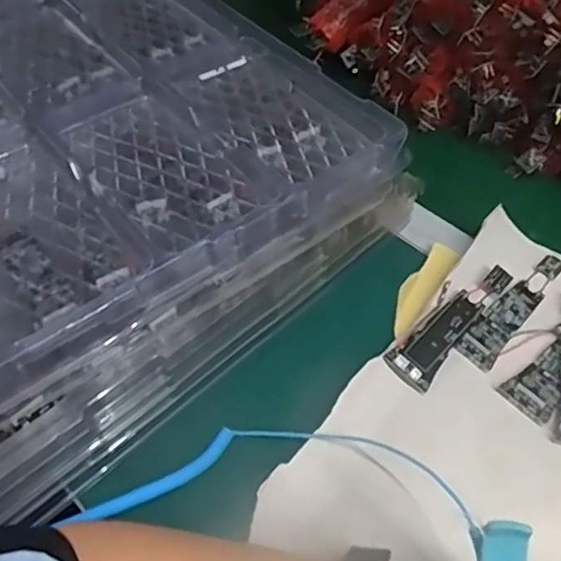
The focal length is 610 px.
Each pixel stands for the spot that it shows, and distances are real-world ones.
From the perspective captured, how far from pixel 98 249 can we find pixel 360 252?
0.193 metres

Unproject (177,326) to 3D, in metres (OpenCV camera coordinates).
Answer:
(-0.063, 0.027, 0.379)

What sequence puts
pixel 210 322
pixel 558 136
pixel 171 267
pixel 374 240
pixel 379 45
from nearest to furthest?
pixel 171 267
pixel 210 322
pixel 374 240
pixel 558 136
pixel 379 45

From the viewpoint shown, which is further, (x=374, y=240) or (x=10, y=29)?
(x=10, y=29)

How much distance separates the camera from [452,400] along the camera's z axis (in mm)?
402

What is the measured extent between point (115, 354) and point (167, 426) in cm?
6.3

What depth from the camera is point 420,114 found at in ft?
1.923

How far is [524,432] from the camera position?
39.0cm

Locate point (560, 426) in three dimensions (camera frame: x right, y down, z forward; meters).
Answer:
(0.177, 0.092, 0.384)

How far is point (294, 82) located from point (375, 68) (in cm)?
16.5

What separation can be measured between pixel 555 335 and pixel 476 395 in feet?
0.256

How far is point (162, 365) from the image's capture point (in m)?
0.373

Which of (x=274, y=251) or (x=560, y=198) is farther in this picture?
(x=560, y=198)

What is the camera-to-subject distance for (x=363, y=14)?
2.049 feet

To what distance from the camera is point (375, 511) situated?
0.353 m

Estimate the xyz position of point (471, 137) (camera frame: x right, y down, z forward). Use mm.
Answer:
(186, -139, 574)

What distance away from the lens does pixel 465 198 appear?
1.882ft

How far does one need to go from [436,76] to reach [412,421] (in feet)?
1.123

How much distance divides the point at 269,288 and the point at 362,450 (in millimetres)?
119

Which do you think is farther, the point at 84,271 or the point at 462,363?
the point at 462,363

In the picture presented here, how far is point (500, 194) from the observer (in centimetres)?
56.0

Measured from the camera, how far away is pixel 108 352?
0.360 m

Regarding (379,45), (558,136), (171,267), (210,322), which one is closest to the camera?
(171,267)
